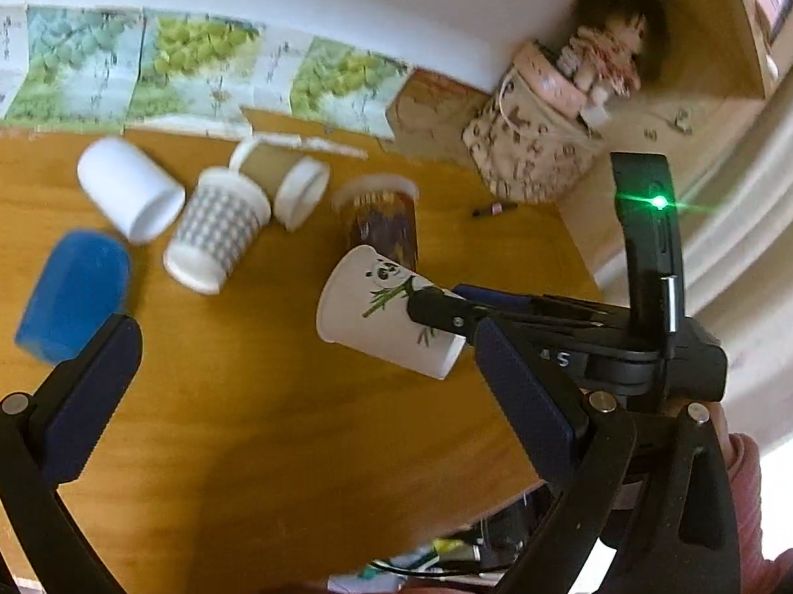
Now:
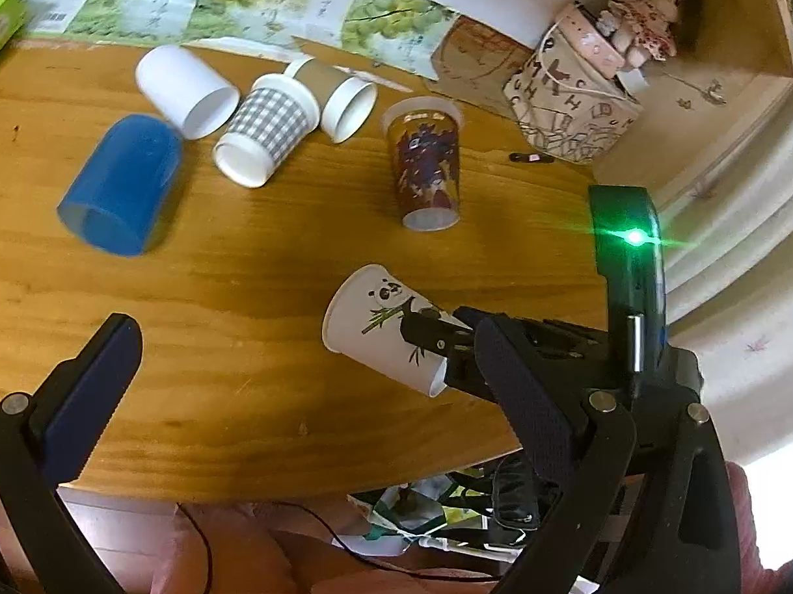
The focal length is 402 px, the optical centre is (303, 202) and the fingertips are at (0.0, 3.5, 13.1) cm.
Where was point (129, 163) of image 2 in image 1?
[80, 279]
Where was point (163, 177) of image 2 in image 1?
[116, 291]
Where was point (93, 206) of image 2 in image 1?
[50, 327]
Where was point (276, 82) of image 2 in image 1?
[221, 181]
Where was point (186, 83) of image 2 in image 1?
[129, 185]
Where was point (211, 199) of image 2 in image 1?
[167, 310]
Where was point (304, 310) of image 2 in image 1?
[270, 415]
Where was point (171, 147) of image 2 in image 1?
[120, 260]
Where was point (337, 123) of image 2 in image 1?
[289, 212]
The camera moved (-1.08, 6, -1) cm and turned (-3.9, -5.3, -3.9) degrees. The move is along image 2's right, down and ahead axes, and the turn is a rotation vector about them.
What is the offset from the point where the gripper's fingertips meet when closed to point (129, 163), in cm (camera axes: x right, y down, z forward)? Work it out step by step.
Same point in image 1: (80, 279)
Lens distortion: too large to triangulate
Depth by eye ~ 26.2 cm
Right of the camera ~ -12.2 cm
Down from the camera ~ -2.8 cm
Offset = (right, down, depth) - fingertips = (-12.2, -2.8, 26.2) - (0.0, 3.5, 13.1) = (-12.2, -6.3, 13.1) cm
If I closed now, would that point be between the fingertips? no
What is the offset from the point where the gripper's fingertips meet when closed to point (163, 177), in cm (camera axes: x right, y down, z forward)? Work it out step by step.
Same point in image 1: (116, 291)
Lens distortion: too large to triangulate
Depth by eye ~ 28.3 cm
Right of the camera ~ -10.3 cm
Down from the camera ~ -1.9 cm
Offset = (right, down, depth) - fingertips = (-10.3, -1.9, 28.3) - (0.0, 3.5, 13.1) = (-10.3, -5.4, 15.2) cm
If I closed now, would that point be between the fingertips? no
